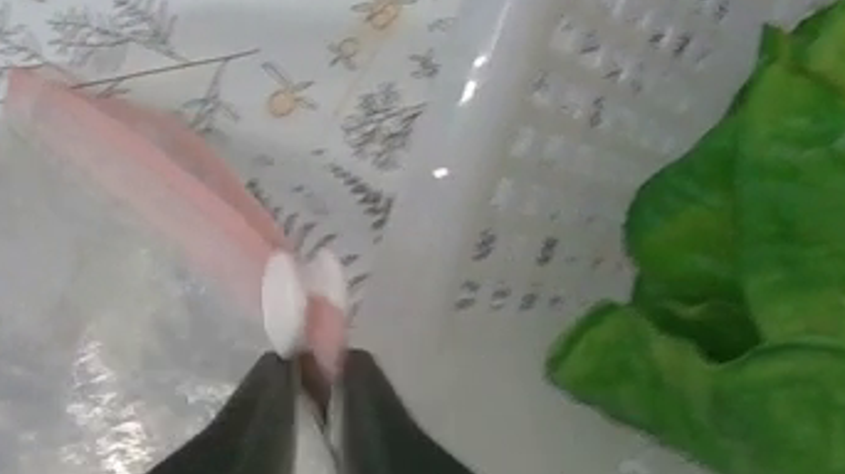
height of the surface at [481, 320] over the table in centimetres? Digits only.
10
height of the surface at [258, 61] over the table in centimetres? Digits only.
0
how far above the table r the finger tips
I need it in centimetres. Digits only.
14
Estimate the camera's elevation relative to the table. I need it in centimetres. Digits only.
27
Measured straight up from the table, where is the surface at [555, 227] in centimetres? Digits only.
8
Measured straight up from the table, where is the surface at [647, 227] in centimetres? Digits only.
8
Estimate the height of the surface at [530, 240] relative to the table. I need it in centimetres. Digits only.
9
